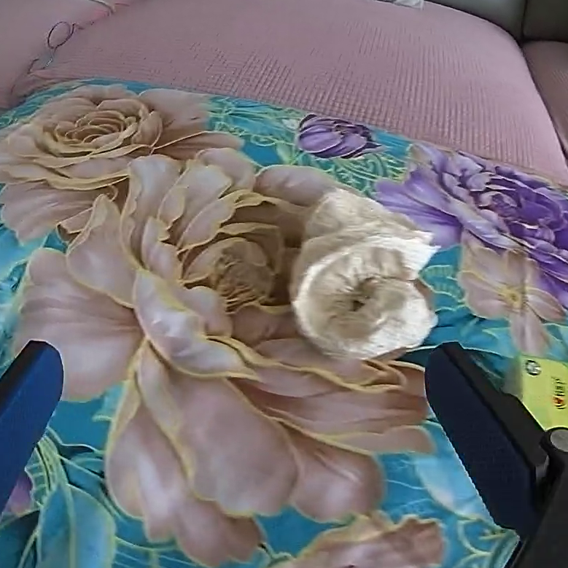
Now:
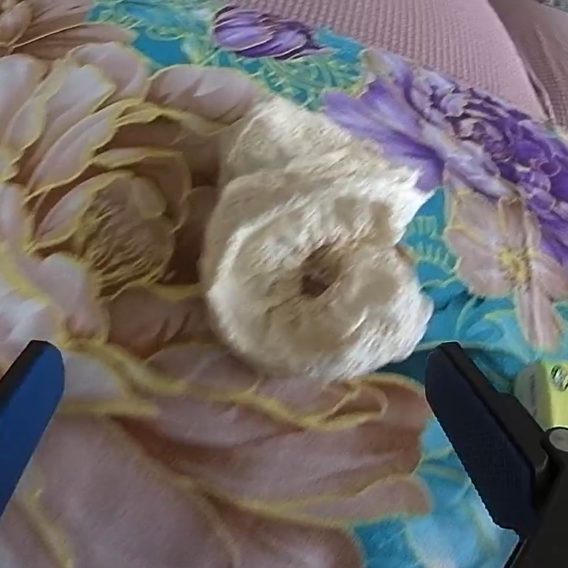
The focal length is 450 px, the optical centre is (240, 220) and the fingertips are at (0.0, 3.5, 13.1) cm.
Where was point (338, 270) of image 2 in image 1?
[372, 293]
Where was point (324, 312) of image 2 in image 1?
[361, 317]
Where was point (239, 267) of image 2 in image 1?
[312, 291]
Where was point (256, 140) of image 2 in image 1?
[323, 216]
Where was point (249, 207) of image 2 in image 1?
[317, 255]
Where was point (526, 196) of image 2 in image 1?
[529, 247]
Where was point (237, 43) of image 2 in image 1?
[315, 146]
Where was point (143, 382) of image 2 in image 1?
[251, 359]
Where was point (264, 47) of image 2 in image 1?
[335, 149]
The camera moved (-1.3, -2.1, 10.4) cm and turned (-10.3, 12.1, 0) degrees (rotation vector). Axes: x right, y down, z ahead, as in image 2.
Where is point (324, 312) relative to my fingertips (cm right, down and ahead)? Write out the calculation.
Same point in image 1: (361, 317)
Lens distortion: small
With the camera's turn undone = (361, 317) rotated by (10.3, -12.1, 0) degrees = (261, 233)
Shift in y = 233 - 312 = -79 px
Pixels from centre = 233 - 220 = 13 px
Depth = (focal length * move down - pixels from centre * move ahead) / shift = (450 * (-2.1) - 13 * 10.4) / (-79) = (-945 - 135.2) / (-79) = -1080.2 / (-79) = 13.7 cm
Right of the camera = (x - centre x) * depth / focal length = (324 - 240) * 13.7 / 450 = 2.6 cm
Down from the camera = (y - centre y) * depth / focal length = (312 - 220) * 13.7 / 450 = 2.8 cm
Offset = (right, down, depth) - fingertips = (2.6, 2.8, 13.7) - (0.0, 3.5, 13.1) = (2.6, -0.7, 0.6) cm
Between the fingers? maybe
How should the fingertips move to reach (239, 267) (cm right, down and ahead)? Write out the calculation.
Same point in image 1: (312, 291)
Lens distortion: small
With the camera's turn undone = (312, 291) rotated by (10.3, -12.1, 0) degrees = (216, 209)
Shift in y = 209 - 267 = -58 px
Pixels from centre = 209 - 220 = -11 px
Depth = (focal length * move down - pixels from centre * move ahead) / shift = (450 * (-2.1) - (-11) * 10.4) / (-58) = (-945 - (-114.4)) / (-58) = -830.6 / (-58) = 14.3 cm
Right of the camera = (x - centre x) * depth / focal length = (239 - 240) * 14.3 / 450 = 0.0 cm
Down from the camera = (y - centre y) * depth / focal length = (267 - 220) * 14.3 / 450 = 1.5 cm
Offset = (right, down, depth) - fingertips = (0.0, 1.5, 14.3) - (0.0, 3.5, 13.1) = (0.0, -2.0, 1.2) cm
Between the fingers? no
